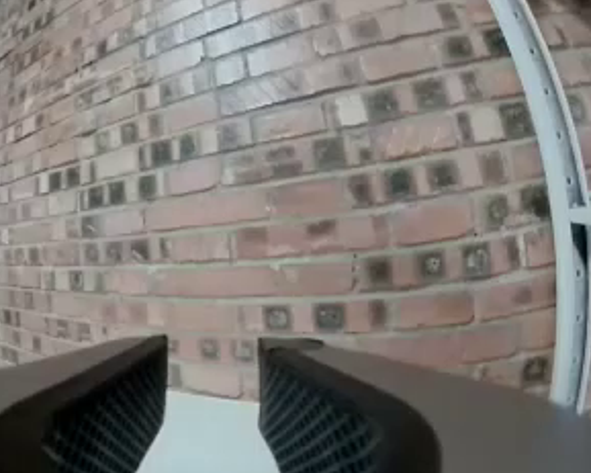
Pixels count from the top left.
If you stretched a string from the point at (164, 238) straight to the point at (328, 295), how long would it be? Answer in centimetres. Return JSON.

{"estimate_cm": 30}

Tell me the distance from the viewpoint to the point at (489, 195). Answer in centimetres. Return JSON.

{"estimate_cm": 44}

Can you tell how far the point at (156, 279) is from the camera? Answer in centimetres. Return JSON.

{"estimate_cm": 54}

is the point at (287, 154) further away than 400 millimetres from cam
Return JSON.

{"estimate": true}

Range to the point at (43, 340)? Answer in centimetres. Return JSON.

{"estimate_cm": 61}

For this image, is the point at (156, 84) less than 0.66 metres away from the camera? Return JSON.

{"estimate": true}

